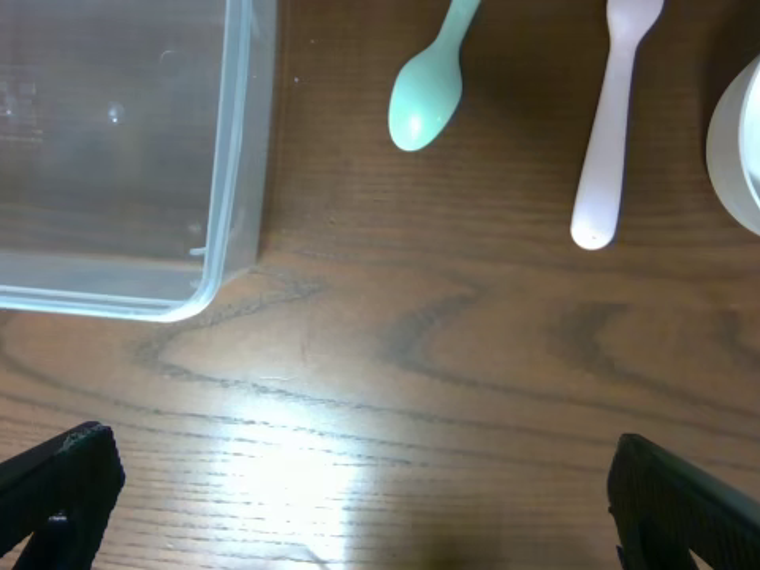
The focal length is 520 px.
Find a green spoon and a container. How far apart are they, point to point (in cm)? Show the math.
Green spoon: at (429, 81), depth ≈ 25.5 cm
Container: at (64, 116), depth ≈ 28.0 cm
Gap across the image ≈ 19.7 cm
Depth gap = 28.0 - 25.5 = 2.5 cm
Total distance = √(gap across the image² + depth gap²) = √(19.7² + 2.5²) = 19.9 cm
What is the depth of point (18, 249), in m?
0.289
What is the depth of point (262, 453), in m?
0.290
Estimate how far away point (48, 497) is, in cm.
7.6
